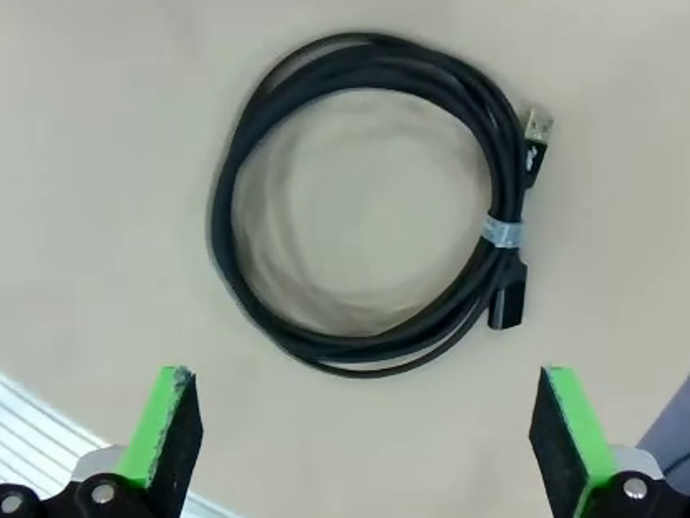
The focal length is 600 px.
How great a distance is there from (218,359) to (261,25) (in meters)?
0.18

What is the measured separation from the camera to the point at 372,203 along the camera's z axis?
28.0cm

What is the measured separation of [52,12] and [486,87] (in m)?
0.23

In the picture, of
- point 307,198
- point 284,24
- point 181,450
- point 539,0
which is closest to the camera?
point 181,450

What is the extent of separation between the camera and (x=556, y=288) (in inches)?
10.90

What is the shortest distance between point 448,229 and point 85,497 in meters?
0.21

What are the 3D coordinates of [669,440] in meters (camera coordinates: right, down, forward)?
(0.773, 0.441, 1.245)

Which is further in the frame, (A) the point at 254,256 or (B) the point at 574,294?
(A) the point at 254,256

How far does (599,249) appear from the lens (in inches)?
10.55

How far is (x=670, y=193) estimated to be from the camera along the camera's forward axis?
0.833 feet

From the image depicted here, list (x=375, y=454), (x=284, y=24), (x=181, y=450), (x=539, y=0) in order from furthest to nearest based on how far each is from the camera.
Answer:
(x=375, y=454) > (x=284, y=24) > (x=539, y=0) > (x=181, y=450)

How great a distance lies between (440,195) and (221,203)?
10.1 centimetres

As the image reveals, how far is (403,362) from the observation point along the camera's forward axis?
0.989ft

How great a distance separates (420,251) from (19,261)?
23.7cm

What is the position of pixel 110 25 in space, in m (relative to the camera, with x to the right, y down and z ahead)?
(-0.120, -0.118, 0.275)

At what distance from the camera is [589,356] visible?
284mm

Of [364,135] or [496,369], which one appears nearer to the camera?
[364,135]

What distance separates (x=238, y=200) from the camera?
0.953 ft

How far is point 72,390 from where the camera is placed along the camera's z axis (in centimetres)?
34.8

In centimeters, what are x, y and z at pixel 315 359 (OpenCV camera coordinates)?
(-1.4, 5.0, 29.3)

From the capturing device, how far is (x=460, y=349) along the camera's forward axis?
0.29 meters

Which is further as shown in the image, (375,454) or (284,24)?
(375,454)

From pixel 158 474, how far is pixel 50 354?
0.28 meters
